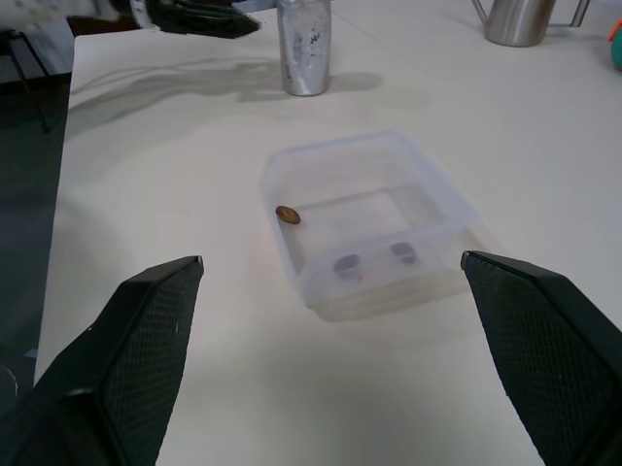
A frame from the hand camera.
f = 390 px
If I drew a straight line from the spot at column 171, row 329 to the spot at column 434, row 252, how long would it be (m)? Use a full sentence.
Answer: From the spot at column 171, row 329 to the spot at column 434, row 252 it is 0.196 m.
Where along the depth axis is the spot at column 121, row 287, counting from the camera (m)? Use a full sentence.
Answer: The z-distance from the camera to the spot at column 121, row 287 is 0.075 m.
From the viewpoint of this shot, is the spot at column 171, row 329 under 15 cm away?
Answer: Yes
